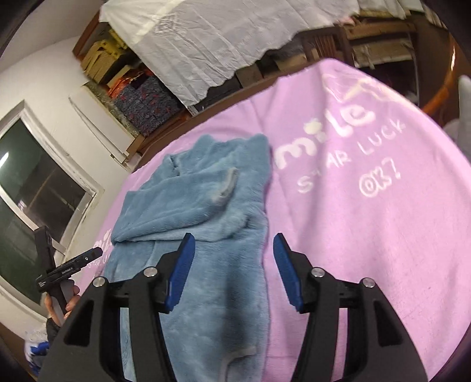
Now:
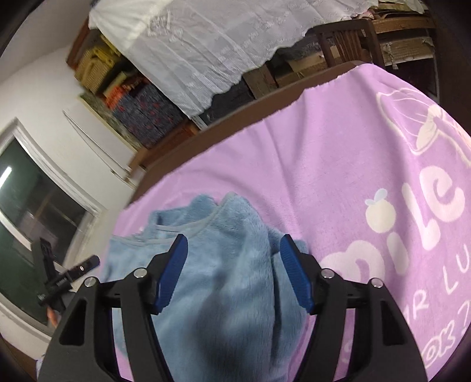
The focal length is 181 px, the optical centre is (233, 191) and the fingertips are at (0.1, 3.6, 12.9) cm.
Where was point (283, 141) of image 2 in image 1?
[260, 108]
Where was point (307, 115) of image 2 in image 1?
[277, 93]
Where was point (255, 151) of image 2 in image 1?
[242, 115]
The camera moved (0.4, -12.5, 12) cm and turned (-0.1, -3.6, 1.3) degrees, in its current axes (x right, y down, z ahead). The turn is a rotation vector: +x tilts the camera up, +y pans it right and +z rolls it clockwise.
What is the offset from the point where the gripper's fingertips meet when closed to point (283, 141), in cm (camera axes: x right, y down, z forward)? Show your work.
Match in image 1: (260, 108)
Lens distortion: too large to triangulate
Depth by eye ≈ 28.5 cm
Right of the camera ≈ 8.2 cm
Down from the camera ≈ -8.3 cm
Offset = (right, down, depth) − fingertips = (8.2, -8.3, 28.5) − (0.1, 3.6, 12.9) = (8.1, -11.9, 15.6) cm
Between the fingers? no
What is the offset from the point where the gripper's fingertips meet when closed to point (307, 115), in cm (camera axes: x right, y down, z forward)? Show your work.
Match in image 1: (277, 93)
Lens distortion: too large to triangulate
Depth by eye ≈ 27.9 cm
Right of the camera ≈ 13.0 cm
Down from the camera ≈ -13.4 cm
Offset = (right, down, depth) − fingertips = (13.0, -13.4, 27.9) − (0.1, 3.6, 12.9) = (12.9, -17.0, 15.0) cm
Between the fingers? no
